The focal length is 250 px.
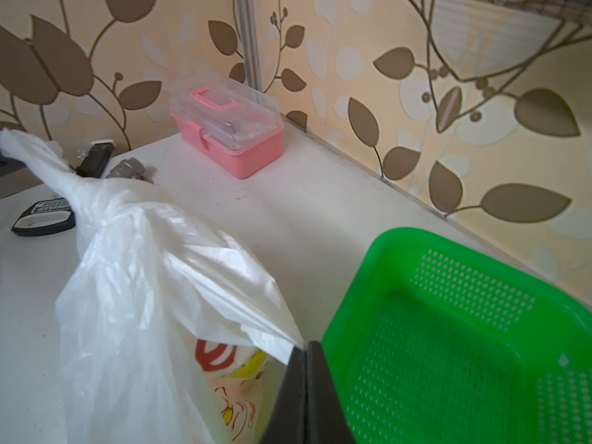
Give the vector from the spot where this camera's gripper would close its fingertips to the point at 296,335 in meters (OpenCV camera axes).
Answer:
(-0.004, -0.006, 0.005)

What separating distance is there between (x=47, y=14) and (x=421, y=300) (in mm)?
821

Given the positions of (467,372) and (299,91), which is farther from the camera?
(299,91)

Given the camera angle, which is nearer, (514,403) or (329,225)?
(514,403)

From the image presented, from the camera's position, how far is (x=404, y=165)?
51.2cm

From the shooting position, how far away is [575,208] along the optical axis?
35.6cm

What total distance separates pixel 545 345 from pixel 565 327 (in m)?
0.035

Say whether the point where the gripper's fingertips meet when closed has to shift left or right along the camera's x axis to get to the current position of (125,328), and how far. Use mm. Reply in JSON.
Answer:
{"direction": "left", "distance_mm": 85}

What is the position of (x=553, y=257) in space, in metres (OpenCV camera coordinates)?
(0.436, 0.056, 0.407)

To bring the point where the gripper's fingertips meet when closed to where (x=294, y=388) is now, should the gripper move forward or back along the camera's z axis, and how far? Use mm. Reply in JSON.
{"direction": "back", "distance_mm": 25}

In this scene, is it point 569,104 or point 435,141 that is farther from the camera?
point 435,141

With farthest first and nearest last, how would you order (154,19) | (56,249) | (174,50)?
(174,50), (154,19), (56,249)

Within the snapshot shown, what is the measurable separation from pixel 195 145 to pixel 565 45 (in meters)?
0.675

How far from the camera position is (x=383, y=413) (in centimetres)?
29.4

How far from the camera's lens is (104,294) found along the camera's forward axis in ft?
0.423

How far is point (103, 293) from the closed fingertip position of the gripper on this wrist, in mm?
107

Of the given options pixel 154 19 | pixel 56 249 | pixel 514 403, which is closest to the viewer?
pixel 514 403

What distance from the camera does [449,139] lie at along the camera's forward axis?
1.407 ft

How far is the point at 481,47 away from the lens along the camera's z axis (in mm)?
341

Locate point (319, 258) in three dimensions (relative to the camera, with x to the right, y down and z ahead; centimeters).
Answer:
(4.2, 5.9, 43.9)

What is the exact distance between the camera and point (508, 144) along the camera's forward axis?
0.374m

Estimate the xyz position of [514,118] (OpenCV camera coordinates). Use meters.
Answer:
(0.323, -0.143, 0.353)

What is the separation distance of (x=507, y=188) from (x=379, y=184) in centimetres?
23.3

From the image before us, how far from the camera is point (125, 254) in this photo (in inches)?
5.05

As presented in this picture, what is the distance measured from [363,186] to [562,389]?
0.414 metres

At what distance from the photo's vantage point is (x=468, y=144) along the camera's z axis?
412 millimetres

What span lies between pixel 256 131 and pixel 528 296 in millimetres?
511
